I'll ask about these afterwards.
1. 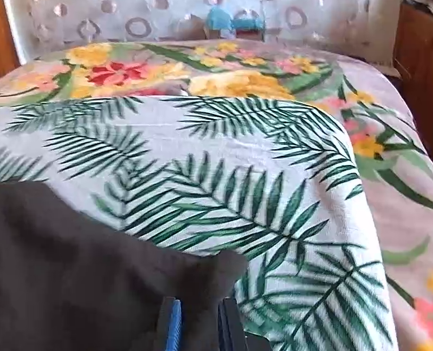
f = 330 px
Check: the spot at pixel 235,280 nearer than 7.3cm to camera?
no

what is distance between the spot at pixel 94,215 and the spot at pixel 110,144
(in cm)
8.1

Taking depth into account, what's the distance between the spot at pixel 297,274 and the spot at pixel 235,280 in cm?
3.4

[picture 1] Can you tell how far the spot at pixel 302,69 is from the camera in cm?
108.3

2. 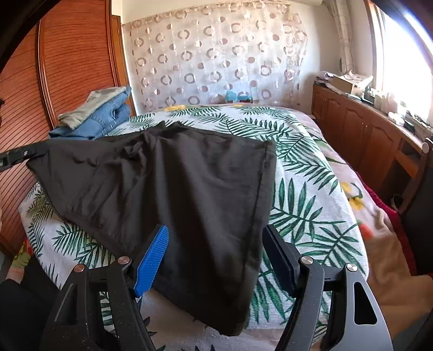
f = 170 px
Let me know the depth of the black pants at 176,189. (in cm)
18.3

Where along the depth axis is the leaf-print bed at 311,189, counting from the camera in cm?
16.3

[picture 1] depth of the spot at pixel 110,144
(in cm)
26.9

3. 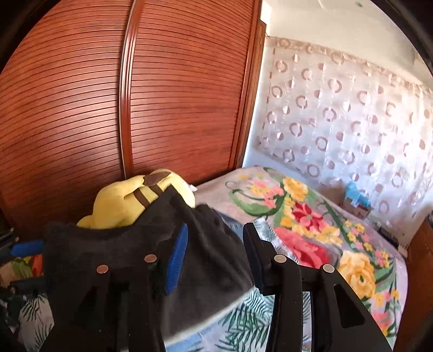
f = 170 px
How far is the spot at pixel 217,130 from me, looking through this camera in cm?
100.8

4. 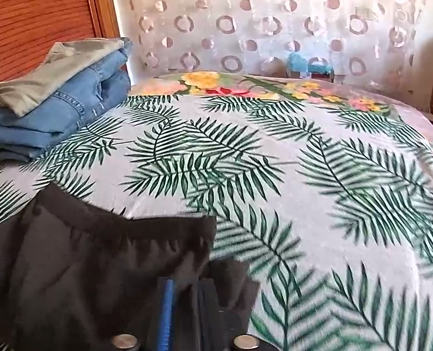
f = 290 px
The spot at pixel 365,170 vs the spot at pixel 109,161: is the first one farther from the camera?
no

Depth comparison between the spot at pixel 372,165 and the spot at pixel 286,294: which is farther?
spot at pixel 372,165

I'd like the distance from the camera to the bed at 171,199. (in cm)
26.5

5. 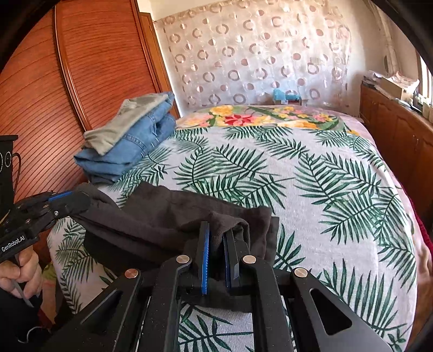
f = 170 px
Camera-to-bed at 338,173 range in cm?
21.3

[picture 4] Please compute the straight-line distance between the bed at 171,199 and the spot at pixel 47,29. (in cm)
111.6

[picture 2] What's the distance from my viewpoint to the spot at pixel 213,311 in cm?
9.0

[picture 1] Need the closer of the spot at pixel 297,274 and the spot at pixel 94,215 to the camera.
spot at pixel 297,274

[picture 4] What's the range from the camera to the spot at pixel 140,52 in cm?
224.8

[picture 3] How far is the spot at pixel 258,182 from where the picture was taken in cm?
103.1

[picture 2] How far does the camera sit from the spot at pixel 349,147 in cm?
111.4

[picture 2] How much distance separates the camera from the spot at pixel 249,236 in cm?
12.9

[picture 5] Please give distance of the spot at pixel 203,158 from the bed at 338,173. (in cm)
24.0

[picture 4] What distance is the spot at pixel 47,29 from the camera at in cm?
93.9

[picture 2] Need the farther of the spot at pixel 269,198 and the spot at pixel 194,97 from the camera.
spot at pixel 194,97

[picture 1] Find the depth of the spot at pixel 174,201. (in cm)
21.5

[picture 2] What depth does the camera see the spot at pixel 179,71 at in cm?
175.6

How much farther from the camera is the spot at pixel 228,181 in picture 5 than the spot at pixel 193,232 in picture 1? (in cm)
6.0

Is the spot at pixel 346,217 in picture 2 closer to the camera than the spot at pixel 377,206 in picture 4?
yes

